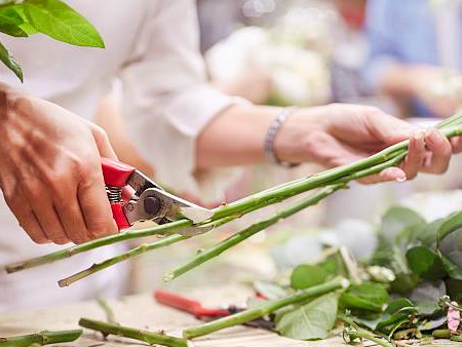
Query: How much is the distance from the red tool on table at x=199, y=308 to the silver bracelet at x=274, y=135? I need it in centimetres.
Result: 25
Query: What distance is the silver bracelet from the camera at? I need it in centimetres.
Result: 143
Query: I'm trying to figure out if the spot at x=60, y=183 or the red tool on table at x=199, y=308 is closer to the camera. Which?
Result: spot at x=60, y=183
